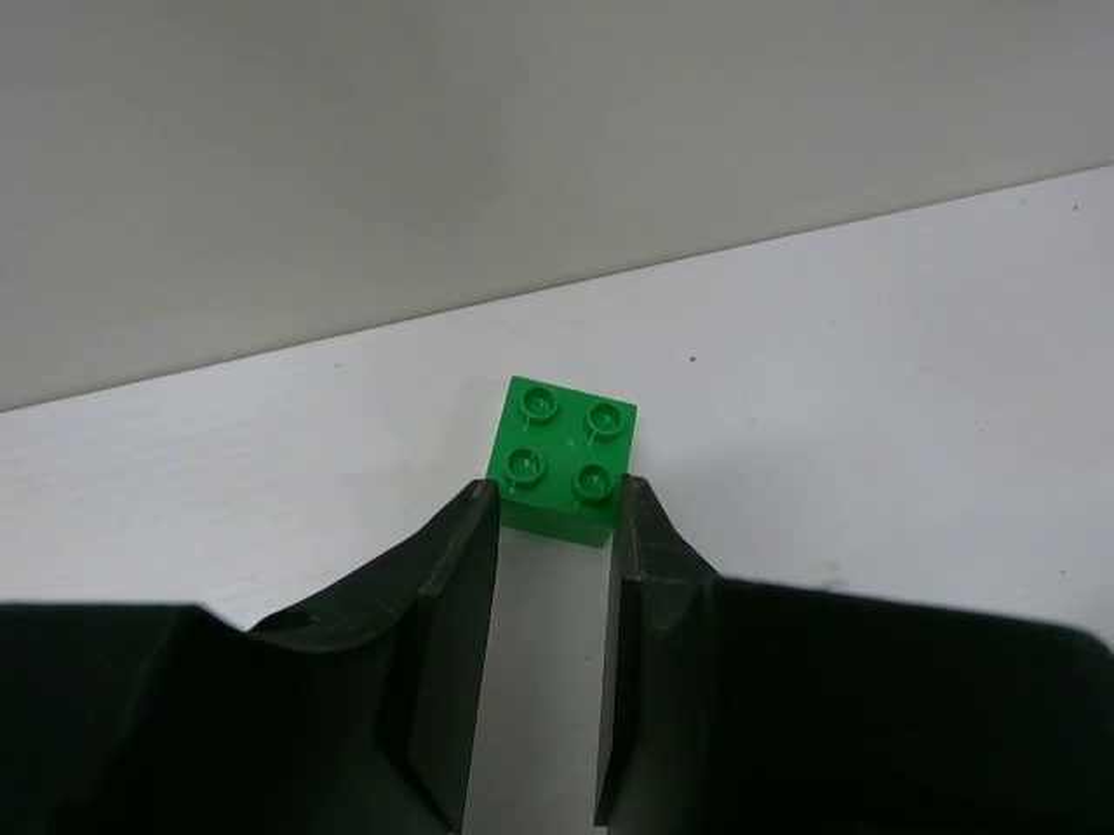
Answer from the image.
Question: Tell me the width of the green lego near column 563, row 439 in the real world.
[A] 2.8 centimeters
[B] 1.3 centimeters
[C] 0.6 centimeters
[D] 6.2 centimeters
Answer: [A]

Question: How far is the green lego near column 563, row 439 from where the picture was taken?
[A] 11.1 centimeters
[B] 7.9 centimeters
[C] 15.5 centimeters
[D] 5.6 centimeters
Answer: [C]

